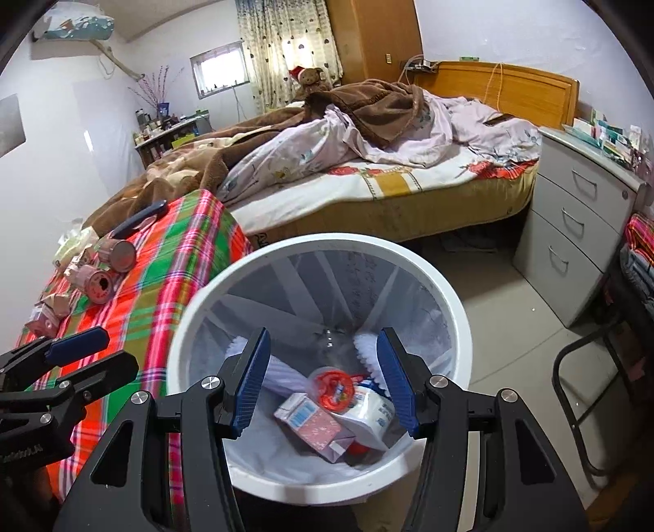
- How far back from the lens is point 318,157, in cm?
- Roughly 69 centimetres.
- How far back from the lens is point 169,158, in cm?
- Roughly 116 centimetres.
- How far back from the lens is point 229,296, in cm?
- Roughly 25 centimetres.
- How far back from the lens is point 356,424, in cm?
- Roughly 19 centimetres.
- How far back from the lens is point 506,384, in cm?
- Roughly 51 centimetres.
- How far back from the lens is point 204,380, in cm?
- Roughly 8 centimetres.
